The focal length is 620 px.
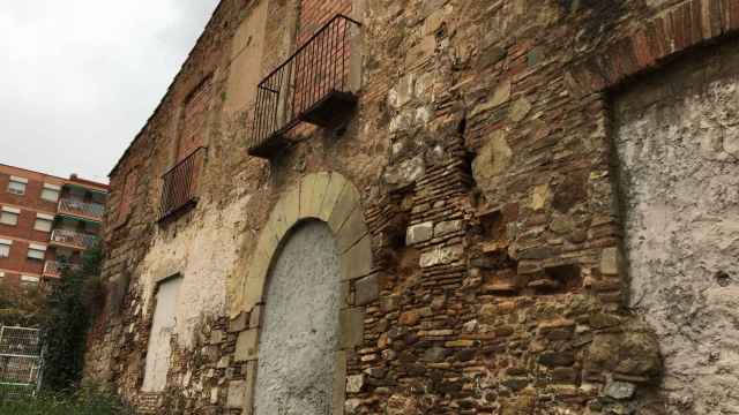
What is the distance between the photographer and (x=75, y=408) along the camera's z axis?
7.69 m

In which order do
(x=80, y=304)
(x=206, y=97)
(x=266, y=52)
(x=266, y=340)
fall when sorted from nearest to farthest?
(x=266, y=340) < (x=266, y=52) < (x=206, y=97) < (x=80, y=304)

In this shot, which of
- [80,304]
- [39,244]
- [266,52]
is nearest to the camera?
[266,52]

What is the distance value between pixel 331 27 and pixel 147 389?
5213 millimetres

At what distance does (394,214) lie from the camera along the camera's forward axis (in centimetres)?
437

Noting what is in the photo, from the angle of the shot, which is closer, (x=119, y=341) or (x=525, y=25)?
(x=525, y=25)

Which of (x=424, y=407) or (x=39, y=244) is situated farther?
(x=39, y=244)

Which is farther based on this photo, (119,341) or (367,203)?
(119,341)

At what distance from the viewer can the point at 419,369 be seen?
379 cm

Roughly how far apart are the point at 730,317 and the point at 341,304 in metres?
2.78

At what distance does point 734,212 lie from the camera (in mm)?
2570

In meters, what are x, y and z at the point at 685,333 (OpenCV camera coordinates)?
(1.34, 0.54, 2.64)

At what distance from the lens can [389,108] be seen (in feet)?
15.4

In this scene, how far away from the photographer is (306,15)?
21.5 feet

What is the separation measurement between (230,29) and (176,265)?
3.28 m

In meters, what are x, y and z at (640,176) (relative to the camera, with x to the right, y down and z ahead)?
(1.28, -0.14, 2.95)

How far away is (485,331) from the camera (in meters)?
3.41

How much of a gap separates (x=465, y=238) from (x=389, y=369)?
103cm

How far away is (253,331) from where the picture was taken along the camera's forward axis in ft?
19.2

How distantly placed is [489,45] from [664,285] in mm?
1864

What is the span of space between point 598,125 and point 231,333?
4.35m

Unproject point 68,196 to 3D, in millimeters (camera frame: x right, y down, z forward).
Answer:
(-18954, -691, 39188)

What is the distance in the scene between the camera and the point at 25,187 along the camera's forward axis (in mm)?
37469
